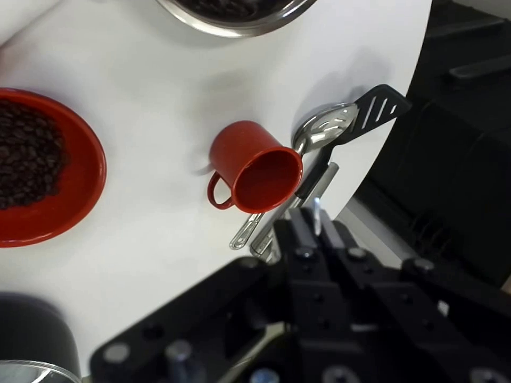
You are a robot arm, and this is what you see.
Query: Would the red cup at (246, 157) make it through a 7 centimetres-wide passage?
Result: No.
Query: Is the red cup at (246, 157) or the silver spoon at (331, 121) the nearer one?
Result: That would be the red cup.
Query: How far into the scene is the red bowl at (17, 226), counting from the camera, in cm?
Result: 38.3 centimetres from the camera.
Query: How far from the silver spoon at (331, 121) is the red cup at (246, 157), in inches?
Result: approx 5.5 inches
